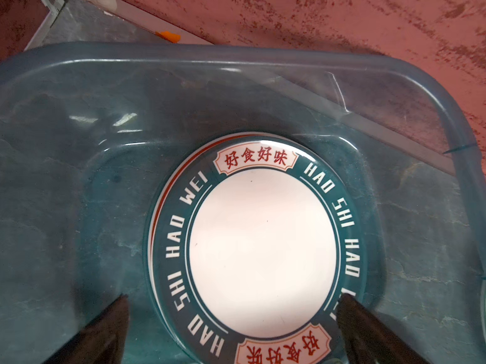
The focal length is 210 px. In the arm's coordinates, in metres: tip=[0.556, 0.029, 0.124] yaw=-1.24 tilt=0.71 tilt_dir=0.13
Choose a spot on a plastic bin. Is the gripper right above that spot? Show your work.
Plastic bin: pixel (228, 55)
Where the gripper would land: (212, 275)
Offset right in the picture ≈ 0.001 m
Offset up in the picture ≈ 0.144 m
Picture right, in the arm's axes = (cos(yaw), sin(yaw)) = (cos(-1.24), sin(-1.24)) = (0.325, -0.946)
Picture up, in the arm's axes = (-sin(yaw), cos(yaw)) = (0.946, 0.325)
Move = offset right · picture right + offset up · picture up = 0.001 · (0.325, -0.946) + 0.144 · (0.946, 0.325) = (0.137, 0.046) m
New position = tip + move = (0.556, 0.029) + (0.137, 0.046) = (0.693, 0.075) m
Length of the move = √(0.137² + 0.046²) = 0.145 m
Lined up (within 0.02 m)? 0.145 ≥ 0.02, so no
